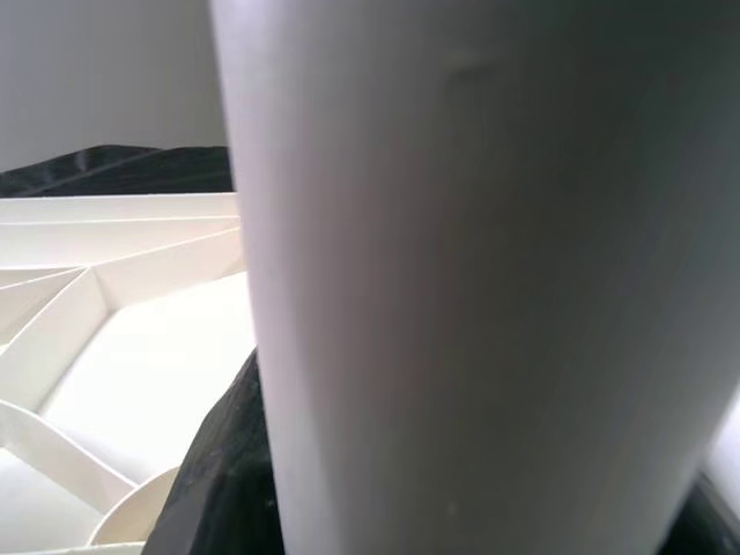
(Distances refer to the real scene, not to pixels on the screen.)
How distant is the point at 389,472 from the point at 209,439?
2.8 cm

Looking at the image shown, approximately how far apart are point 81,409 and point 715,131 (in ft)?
0.920

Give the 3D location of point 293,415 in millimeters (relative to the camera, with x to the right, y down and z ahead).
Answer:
(-11, 20, 65)

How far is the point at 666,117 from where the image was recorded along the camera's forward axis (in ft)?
0.154

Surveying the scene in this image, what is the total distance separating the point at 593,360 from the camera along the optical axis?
0.055m

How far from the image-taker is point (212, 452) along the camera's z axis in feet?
0.222

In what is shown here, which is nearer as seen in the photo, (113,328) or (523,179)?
(523,179)

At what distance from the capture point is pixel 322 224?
0.055 m

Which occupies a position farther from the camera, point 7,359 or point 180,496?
point 7,359

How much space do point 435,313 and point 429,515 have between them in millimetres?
29

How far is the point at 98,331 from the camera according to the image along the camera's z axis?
0.305 metres

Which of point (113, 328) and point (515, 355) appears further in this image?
point (113, 328)

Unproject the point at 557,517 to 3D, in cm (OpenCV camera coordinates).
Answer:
(2.5, 3.3, 6.3)

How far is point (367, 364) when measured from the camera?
5.7 cm

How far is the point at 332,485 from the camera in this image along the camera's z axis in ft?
0.209

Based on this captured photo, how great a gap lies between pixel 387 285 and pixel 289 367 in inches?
0.80

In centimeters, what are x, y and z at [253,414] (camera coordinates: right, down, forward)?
(-1.8, 2.2, 7.2)

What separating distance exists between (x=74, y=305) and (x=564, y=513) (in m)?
0.331

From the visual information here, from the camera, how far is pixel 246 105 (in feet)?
0.193

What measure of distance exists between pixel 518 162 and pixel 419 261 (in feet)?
0.048

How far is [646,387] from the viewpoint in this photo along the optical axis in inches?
2.33
